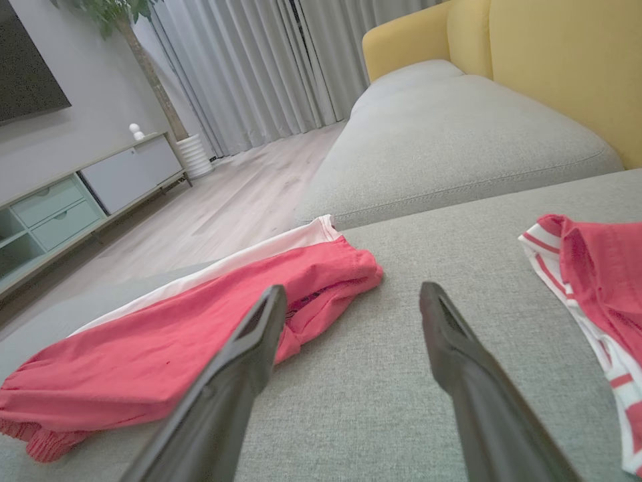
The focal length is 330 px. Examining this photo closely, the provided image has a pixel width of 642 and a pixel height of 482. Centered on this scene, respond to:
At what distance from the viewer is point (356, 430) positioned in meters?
0.166

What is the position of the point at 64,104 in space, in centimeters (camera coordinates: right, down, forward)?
(-174.0, -92.3, 239.2)

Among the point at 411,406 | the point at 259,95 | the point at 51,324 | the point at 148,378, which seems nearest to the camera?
the point at 411,406

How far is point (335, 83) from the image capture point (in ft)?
11.141

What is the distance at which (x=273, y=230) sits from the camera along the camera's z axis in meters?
1.511

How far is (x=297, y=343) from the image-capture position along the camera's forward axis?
0.698ft

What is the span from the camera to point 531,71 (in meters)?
0.835

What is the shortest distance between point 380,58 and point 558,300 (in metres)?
2.709

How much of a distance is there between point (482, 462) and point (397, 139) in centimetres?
70.8

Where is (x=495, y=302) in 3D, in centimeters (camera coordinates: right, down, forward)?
(11.6, 4.1, 20.8)

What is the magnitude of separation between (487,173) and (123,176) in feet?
8.238

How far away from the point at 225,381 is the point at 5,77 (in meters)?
2.911

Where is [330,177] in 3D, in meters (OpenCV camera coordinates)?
(0.019, -0.127, 0.680)

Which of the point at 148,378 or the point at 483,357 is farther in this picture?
the point at 148,378

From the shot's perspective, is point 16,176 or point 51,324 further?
point 16,176

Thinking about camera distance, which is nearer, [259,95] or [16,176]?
[16,176]

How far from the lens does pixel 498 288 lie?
21.7cm

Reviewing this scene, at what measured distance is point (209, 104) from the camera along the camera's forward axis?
3.739 m

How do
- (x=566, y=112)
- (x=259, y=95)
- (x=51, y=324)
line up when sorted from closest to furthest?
(x=51, y=324)
(x=566, y=112)
(x=259, y=95)

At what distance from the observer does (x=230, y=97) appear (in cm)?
366.7

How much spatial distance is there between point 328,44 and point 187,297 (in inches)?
138.74

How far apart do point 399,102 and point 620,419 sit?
3.664 ft

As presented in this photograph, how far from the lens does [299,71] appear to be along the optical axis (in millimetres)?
3411
